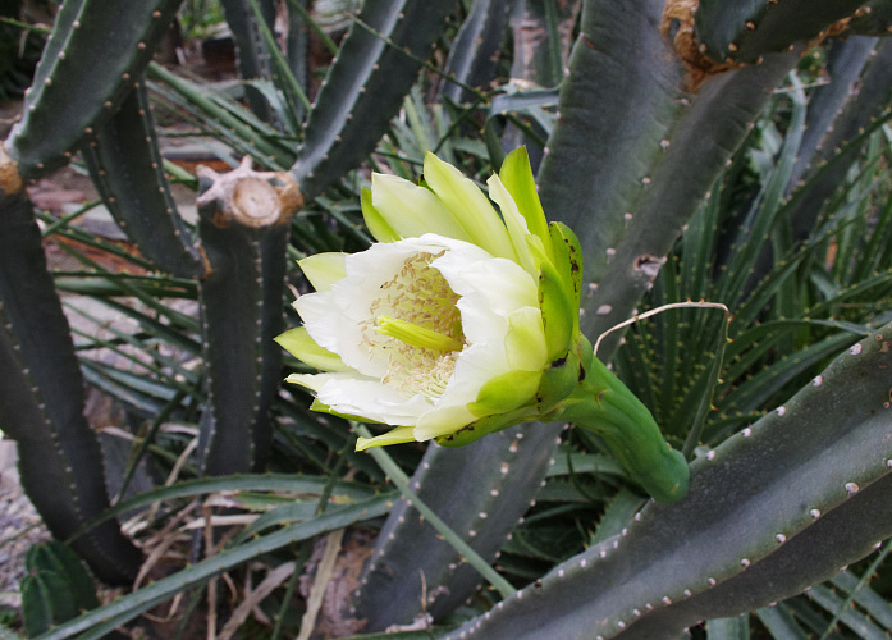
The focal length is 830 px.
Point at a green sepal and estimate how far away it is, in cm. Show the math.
Location: (525, 195)
Edges: (509, 154), (550, 259)
Apparent size = √((550 - 509)² + (259 - 154)²) = 113 px
Actual size ≈ 3.8 cm
Distance = focal length · actual size / apparent size = 830 · 3.8 / 113 = 27.9 cm
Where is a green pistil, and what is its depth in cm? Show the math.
Location: (416, 334)
Edges: (376, 321), (461, 348)
Apparent size = √((461 - 376)² + (348 - 321)²) = 89 px
Actual size ≈ 2.9 cm
Distance = focal length · actual size / apparent size = 830 · 2.9 / 89 = 27.0 cm
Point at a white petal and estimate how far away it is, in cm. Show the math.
Location: (373, 401)
Edges: (319, 391), (428, 410)
Apparent size = √((428 - 319)² + (410 - 391)²) = 111 px
Actual size ≈ 3.6 cm
Distance = focal length · actual size / apparent size = 830 · 3.6 / 111 = 26.9 cm
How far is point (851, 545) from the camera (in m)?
0.35
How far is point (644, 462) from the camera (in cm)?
34.5
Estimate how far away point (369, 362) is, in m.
0.29
